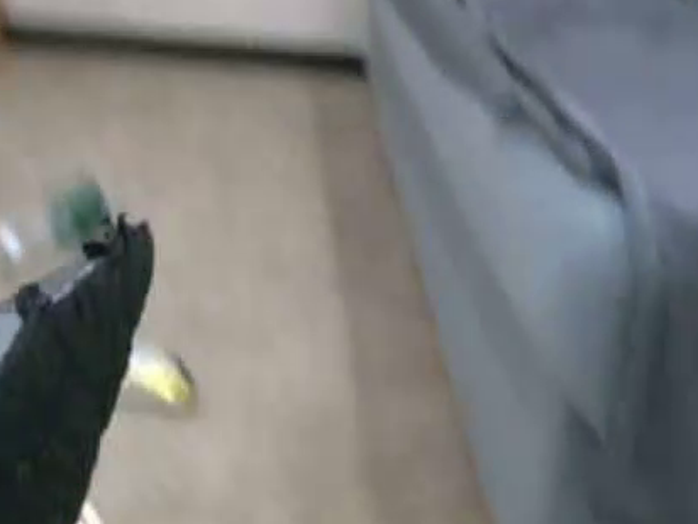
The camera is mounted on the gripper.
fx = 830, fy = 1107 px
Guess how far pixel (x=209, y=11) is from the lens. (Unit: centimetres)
Looks like 196.4 cm.
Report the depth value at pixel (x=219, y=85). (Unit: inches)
The camera is 73.5 in from pixel (x=219, y=85).
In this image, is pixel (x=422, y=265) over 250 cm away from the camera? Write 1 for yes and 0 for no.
0
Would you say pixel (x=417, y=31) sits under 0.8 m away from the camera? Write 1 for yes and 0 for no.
0
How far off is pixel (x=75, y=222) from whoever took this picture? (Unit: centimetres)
It's roughly 115.5 cm from the lens.
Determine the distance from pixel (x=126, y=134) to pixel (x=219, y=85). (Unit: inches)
13.9 in or so.
